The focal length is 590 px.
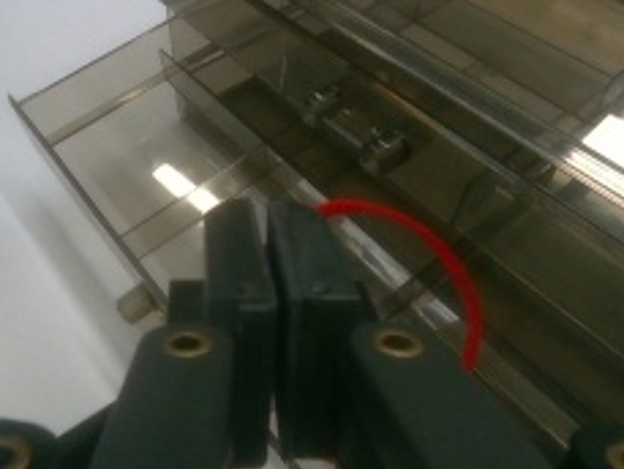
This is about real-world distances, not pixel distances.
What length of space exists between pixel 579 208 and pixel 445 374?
0.302ft

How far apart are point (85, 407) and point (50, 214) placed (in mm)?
94

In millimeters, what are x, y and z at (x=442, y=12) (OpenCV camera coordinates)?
(48, -84, 232)

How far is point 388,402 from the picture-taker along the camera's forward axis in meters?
0.064

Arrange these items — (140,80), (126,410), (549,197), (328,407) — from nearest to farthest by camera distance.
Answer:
1. (126,410)
2. (328,407)
3. (549,197)
4. (140,80)

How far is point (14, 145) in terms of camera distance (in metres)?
0.276

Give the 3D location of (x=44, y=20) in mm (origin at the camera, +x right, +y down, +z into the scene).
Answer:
(-163, -132, 336)

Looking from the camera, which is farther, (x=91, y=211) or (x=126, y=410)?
(x=91, y=211)

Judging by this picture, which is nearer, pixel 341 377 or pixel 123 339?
pixel 341 377

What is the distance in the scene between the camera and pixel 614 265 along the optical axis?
0.146m

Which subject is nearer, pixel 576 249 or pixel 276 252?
pixel 276 252

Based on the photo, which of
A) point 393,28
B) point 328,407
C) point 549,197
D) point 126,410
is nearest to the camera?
point 126,410

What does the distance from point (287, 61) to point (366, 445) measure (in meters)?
0.145

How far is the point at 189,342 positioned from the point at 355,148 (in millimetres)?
110

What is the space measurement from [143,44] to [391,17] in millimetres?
98

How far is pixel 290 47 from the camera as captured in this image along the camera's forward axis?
0.187m

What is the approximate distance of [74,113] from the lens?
230mm

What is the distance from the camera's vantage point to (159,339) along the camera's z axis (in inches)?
2.79

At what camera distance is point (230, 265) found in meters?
0.085

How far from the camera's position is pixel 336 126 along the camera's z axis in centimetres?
17.5

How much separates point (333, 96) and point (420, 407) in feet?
0.417

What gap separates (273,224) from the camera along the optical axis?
0.098 metres

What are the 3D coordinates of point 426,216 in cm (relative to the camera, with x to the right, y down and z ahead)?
(3.4, -0.6, 19.0)
